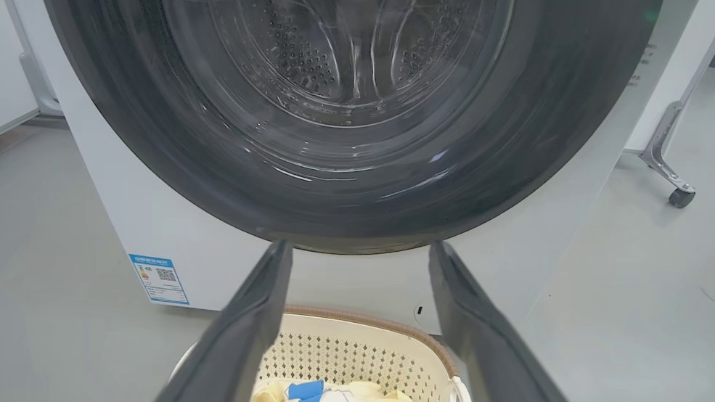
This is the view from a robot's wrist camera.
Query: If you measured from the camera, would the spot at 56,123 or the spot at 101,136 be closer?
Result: the spot at 101,136
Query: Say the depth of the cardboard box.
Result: No cardboard box in view, so I can't say.
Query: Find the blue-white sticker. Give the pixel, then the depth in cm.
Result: 159,279, 53.1cm
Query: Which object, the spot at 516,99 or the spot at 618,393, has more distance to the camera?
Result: the spot at 618,393
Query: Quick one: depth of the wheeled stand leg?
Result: roughly 97.6cm
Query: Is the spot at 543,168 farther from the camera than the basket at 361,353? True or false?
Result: false
